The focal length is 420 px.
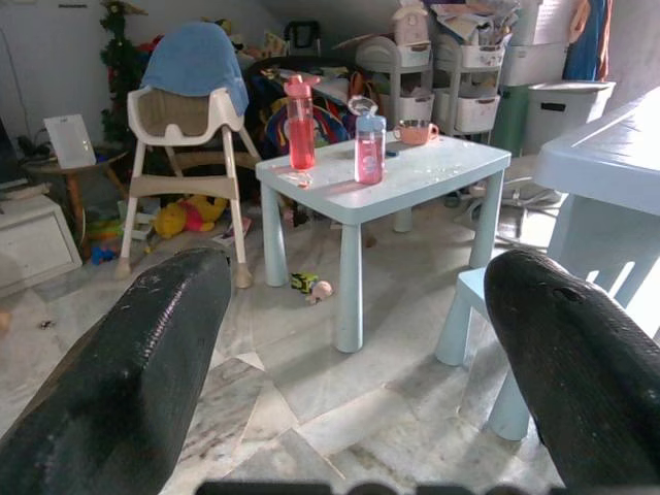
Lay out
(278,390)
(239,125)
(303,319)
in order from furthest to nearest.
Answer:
(239,125) → (303,319) → (278,390)

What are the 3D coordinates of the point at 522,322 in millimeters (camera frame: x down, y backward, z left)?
(15, -84, -38)

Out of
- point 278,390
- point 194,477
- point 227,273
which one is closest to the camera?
point 227,273

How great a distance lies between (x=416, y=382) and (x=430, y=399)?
0.07 m

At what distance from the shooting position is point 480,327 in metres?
1.31

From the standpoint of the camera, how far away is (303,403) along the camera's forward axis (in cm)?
108.9

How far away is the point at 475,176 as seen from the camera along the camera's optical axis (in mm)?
1274

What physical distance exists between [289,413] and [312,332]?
0.30m

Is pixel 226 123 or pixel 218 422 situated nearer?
pixel 218 422

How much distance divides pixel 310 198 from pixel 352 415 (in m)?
0.57

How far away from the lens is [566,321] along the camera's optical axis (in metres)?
0.07

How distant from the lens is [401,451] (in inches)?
37.93

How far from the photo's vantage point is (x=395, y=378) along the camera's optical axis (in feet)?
3.76

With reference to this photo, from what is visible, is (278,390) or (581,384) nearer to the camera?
(581,384)

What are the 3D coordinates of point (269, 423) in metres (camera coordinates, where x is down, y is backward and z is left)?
(0.439, -1.039, 0.154)

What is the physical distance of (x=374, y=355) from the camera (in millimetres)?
1226

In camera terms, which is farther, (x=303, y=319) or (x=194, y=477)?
(x=303, y=319)

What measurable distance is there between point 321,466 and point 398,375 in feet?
1.08

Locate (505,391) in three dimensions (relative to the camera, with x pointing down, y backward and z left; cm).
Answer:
(32.9, -94.8, -39.4)

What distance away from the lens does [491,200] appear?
4.716ft

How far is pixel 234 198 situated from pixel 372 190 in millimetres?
636

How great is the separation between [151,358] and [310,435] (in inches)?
41.09

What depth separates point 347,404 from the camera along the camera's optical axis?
108.1 centimetres
